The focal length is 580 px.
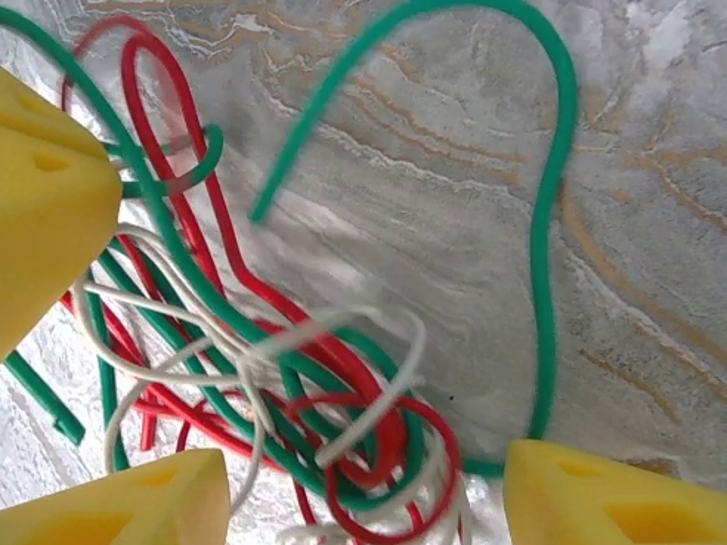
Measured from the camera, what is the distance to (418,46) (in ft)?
0.354

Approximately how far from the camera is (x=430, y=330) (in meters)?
0.112

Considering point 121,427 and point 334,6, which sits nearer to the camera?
point 334,6

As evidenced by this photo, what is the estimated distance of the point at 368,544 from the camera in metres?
0.105

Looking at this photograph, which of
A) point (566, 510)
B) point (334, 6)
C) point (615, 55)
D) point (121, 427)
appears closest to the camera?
point (566, 510)

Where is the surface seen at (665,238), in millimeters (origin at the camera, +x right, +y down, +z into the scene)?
(48, -5, 91)

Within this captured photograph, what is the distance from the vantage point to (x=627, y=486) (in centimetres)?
7.5

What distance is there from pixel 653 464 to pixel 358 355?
0.056 metres

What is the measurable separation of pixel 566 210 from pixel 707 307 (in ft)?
0.085

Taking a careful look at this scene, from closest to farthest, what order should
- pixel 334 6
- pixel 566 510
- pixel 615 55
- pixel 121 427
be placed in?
1. pixel 566 510
2. pixel 615 55
3. pixel 334 6
4. pixel 121 427

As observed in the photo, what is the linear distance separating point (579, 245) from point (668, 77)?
29 mm

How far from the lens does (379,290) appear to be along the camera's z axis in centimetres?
11.7

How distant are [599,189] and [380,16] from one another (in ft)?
0.175

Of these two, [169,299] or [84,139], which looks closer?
[84,139]

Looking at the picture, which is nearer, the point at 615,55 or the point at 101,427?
the point at 615,55

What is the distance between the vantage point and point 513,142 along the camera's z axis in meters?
0.101

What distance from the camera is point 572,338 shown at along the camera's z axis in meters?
0.099

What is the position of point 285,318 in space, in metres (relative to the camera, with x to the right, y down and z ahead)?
(-0.017, 0.010, 0.128)

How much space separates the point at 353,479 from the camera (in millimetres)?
105

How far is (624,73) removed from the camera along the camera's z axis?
9.1 cm

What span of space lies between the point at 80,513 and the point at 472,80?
91mm

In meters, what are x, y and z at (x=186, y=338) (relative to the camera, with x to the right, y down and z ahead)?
(-0.041, 0.015, 0.134)

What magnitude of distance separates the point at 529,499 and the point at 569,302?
1.33 inches
